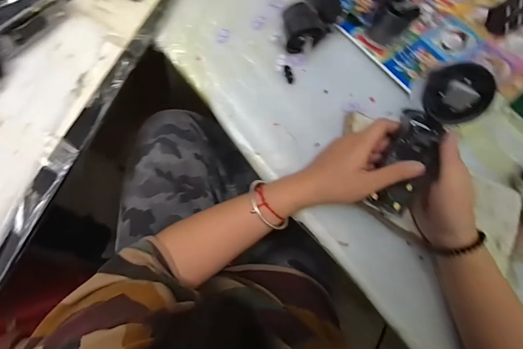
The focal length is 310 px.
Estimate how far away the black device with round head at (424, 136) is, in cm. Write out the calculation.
Edges: (479, 64), (372, 206)
Physical size ≈ 18.2 cm
Apparent size = √((479 - 372)² + (206 - 64)²) = 178 px
Depth = focal length · physical size / apparent size = 310 · 18.2 / 178 = 31.7 cm
